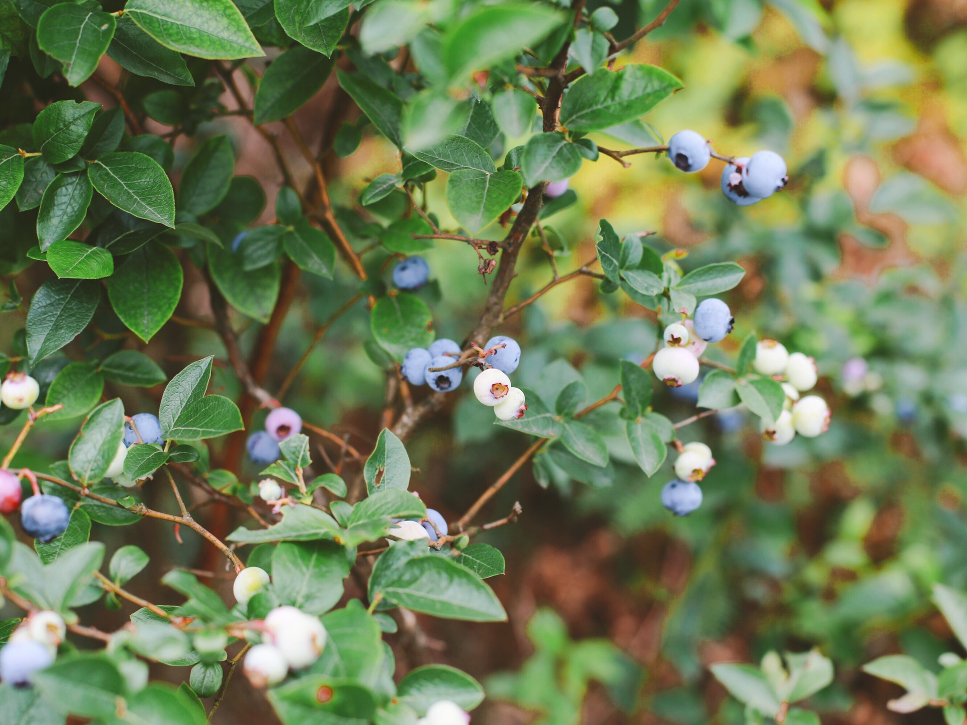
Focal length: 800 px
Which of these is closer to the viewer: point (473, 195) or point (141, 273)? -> point (473, 195)
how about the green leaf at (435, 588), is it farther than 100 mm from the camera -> Yes
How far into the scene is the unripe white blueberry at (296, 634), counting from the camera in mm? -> 167
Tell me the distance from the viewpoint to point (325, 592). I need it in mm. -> 189
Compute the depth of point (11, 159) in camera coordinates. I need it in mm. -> 223
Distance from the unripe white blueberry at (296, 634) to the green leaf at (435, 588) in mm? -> 35
